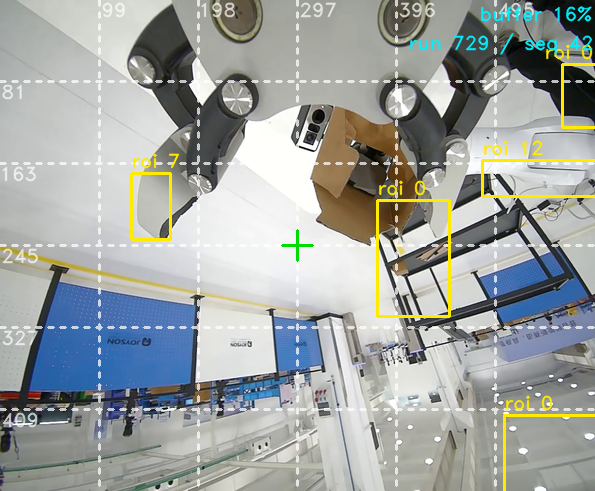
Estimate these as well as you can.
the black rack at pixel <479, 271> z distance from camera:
3.56 meters
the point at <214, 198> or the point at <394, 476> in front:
the point at <214, 198>
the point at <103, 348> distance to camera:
1.86 meters
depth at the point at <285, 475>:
4.51 meters
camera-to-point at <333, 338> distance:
4.27 meters
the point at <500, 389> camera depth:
4.88 meters
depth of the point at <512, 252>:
3.19 meters
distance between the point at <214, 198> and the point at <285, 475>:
6.10 meters
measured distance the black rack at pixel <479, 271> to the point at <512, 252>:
0.53 meters
